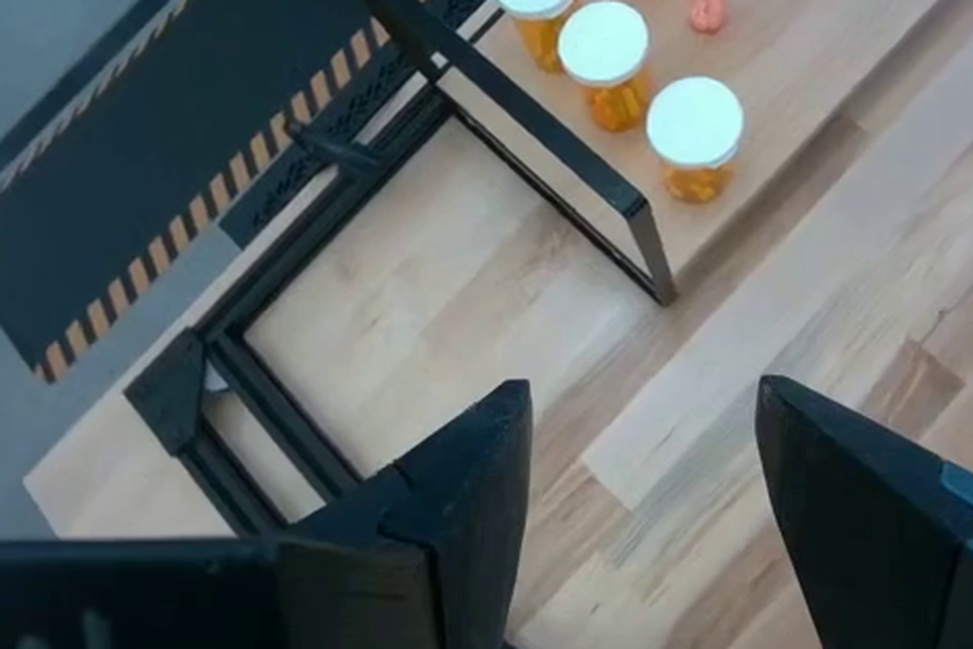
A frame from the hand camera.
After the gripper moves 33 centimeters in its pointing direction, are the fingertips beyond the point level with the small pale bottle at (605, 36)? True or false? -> True
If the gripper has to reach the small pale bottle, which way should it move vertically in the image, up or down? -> Up
